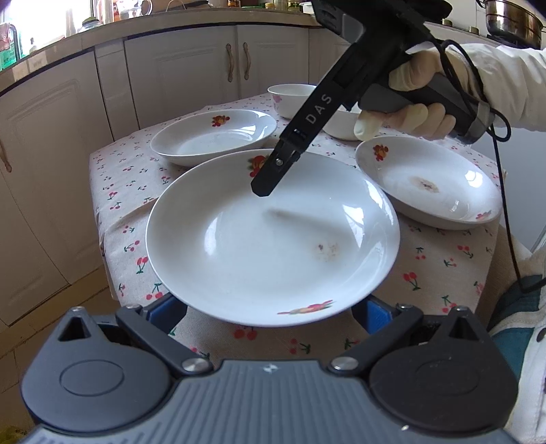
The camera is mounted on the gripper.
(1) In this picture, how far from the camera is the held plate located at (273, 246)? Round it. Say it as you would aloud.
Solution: seventeen centimetres
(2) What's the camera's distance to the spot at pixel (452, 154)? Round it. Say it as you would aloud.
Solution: twenty-seven centimetres
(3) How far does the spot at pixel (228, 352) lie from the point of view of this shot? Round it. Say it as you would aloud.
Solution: fourteen centimetres
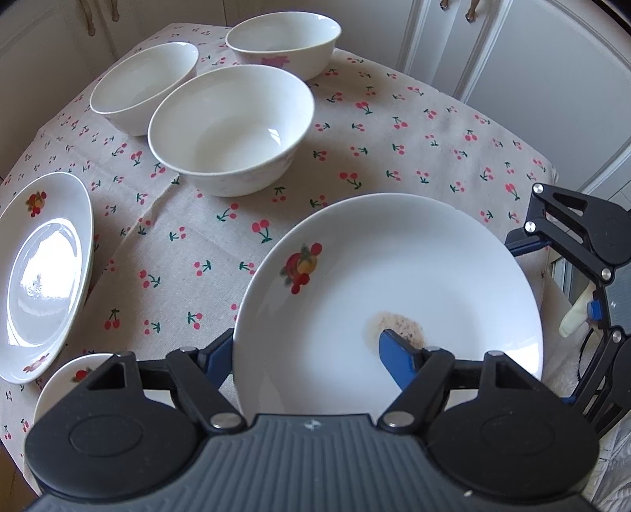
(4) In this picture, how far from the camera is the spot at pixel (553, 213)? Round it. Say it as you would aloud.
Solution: fourteen centimetres
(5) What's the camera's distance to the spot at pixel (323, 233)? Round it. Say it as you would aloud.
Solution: sixteen centimetres
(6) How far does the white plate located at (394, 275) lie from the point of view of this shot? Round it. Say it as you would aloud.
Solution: seventeen centimetres
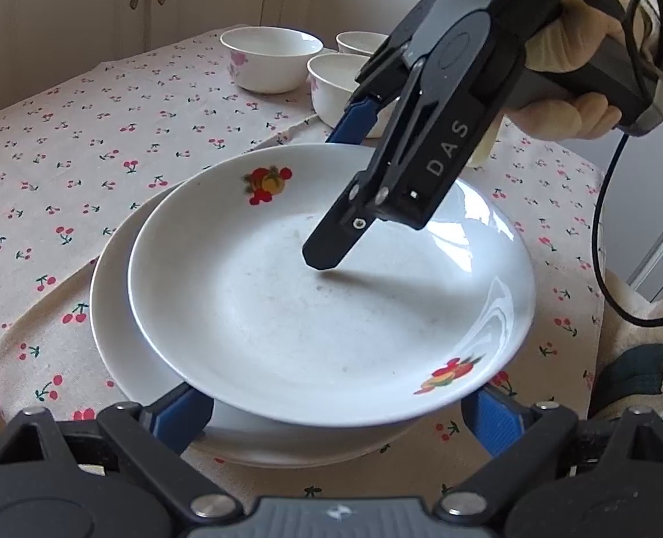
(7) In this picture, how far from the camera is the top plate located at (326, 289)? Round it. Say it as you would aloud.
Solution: nineteen centimetres
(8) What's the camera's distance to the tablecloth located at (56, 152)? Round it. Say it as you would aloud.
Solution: thirty centimetres
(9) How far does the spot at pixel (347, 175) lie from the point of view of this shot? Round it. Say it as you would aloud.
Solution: twenty-four centimetres
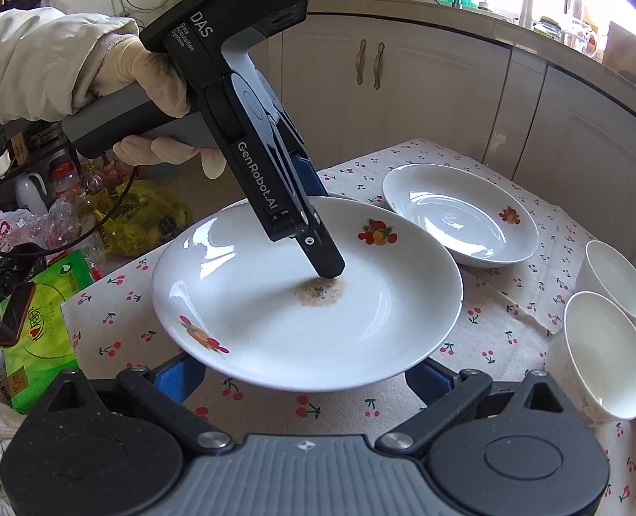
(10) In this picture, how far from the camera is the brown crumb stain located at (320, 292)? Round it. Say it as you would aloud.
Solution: seventeen centimetres
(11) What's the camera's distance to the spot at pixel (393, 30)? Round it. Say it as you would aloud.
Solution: sixty-four centimetres
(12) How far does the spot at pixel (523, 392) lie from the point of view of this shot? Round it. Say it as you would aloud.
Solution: seven centimetres
